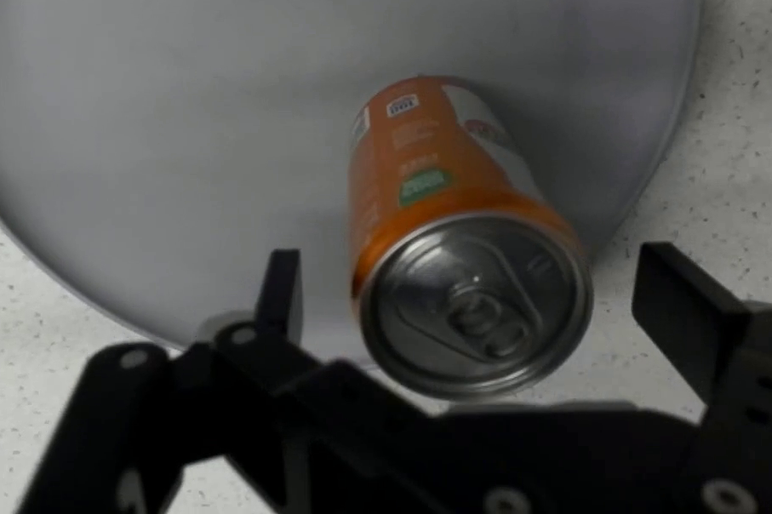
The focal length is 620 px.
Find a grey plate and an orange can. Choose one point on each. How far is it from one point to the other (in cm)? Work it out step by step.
Grey plate: at (159, 42), depth ~ 22.1 cm
Orange can: at (469, 281), depth ~ 14.1 cm
Offset in the image plane ~ 12.1 cm
Depth offset = 22.1 - 14.1 = 8.0 cm
Straight-line distance = sqrt(offset in the image plane**2 + depth offset**2) = sqrt(12.1**2 + 8.0**2) = 14.5 cm
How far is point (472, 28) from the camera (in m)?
0.217
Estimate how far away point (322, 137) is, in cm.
23.5
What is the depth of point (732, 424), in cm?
8.0
